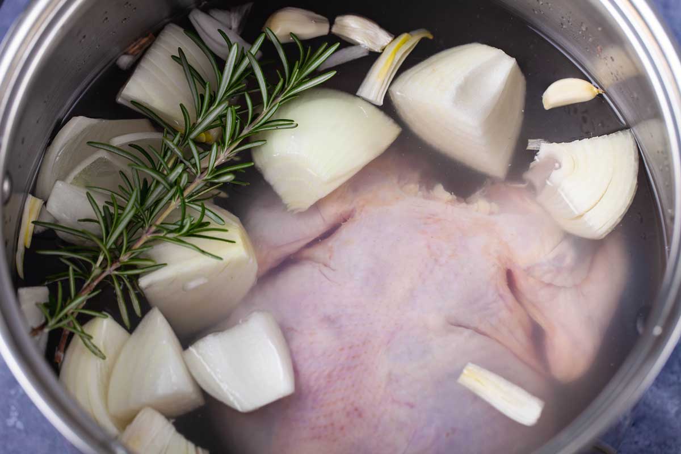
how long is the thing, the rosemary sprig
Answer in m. 0.155 meters.
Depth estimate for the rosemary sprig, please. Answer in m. 0.343 meters.
